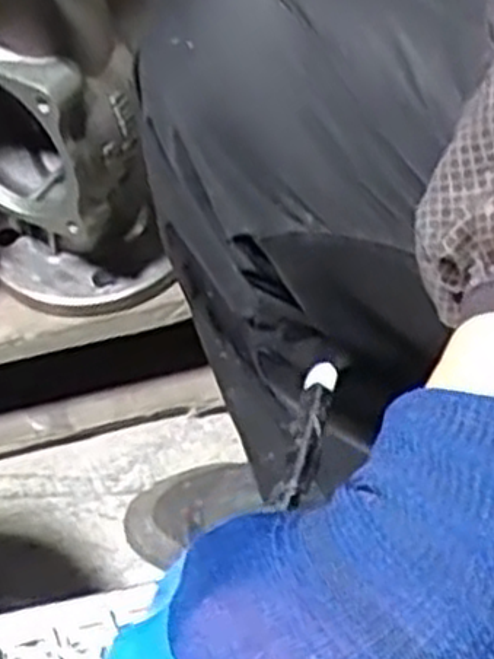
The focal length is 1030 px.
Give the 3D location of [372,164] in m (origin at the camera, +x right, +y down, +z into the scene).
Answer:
(0.046, -0.061, 0.384)

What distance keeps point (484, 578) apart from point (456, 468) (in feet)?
0.09

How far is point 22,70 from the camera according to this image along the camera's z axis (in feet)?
1.85

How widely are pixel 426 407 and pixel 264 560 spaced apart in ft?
0.20

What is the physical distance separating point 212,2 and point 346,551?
0.746ft

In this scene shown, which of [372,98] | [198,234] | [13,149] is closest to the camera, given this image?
[372,98]

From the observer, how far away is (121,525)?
0.76 metres

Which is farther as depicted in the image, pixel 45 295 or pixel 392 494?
pixel 45 295

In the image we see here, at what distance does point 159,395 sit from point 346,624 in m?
0.59

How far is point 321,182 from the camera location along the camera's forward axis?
389 millimetres

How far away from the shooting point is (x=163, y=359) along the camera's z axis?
79.7 cm

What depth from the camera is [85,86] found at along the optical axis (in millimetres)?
589

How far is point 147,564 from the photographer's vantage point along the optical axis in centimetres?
73.8

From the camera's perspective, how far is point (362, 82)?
1.252 ft

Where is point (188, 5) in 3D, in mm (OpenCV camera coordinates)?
(-22, -122, 392)

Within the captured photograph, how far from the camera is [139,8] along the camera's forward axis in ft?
1.98

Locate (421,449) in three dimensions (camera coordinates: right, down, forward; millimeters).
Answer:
(46, 31, 268)

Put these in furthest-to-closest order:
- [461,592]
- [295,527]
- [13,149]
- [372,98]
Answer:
[13,149], [372,98], [295,527], [461,592]

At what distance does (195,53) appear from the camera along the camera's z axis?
15.24 inches

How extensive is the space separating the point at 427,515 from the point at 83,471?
0.57 metres

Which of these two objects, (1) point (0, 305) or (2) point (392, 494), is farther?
(1) point (0, 305)

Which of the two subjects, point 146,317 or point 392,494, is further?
point 146,317

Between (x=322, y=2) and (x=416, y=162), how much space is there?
67mm
